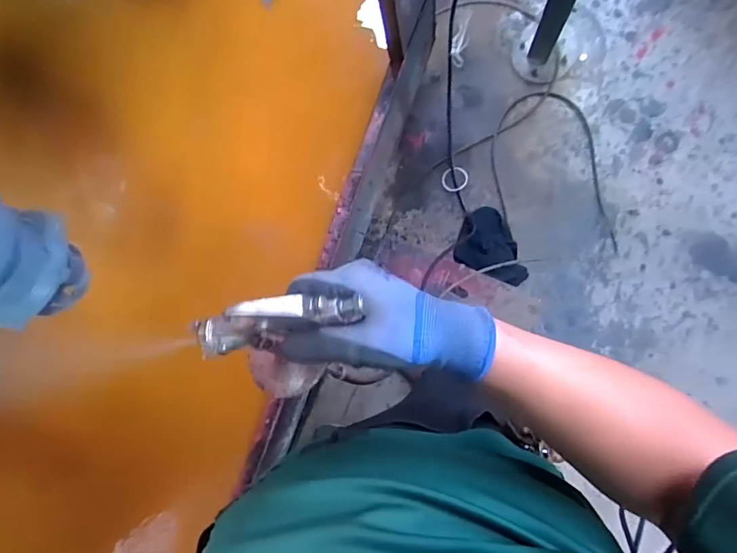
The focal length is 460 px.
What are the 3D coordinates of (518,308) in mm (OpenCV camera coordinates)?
(446, 96, 1356)

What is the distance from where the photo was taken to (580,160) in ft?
4.715

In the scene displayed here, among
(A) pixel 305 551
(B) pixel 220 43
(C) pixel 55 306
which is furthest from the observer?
(B) pixel 220 43

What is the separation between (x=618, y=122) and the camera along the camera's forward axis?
1.379 meters

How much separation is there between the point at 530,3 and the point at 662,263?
0.901 m

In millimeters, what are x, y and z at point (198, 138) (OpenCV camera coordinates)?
(-448, -362, 1199)

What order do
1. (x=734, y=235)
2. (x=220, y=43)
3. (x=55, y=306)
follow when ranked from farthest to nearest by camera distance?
(x=734, y=235) > (x=220, y=43) > (x=55, y=306)

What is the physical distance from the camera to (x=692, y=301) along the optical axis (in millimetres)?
1370

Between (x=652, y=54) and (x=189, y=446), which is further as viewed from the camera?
(x=652, y=54)

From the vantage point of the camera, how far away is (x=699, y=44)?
1.379 meters

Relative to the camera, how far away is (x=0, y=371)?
1.038 m

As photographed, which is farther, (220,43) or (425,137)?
(425,137)

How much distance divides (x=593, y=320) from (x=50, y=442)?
152.2cm

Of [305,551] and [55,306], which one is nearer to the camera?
[305,551]

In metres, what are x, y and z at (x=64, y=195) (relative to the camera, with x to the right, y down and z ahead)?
(-0.766, -0.204, 1.150)

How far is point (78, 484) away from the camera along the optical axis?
112.6cm

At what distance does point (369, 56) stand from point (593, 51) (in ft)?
2.705

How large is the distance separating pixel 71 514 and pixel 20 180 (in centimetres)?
83.6

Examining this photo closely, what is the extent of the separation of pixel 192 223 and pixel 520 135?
103.1 cm

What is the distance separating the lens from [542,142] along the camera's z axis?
1451 millimetres

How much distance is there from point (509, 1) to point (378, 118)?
0.834 meters

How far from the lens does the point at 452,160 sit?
4.843 feet

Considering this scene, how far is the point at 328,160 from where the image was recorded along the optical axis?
3.860 ft
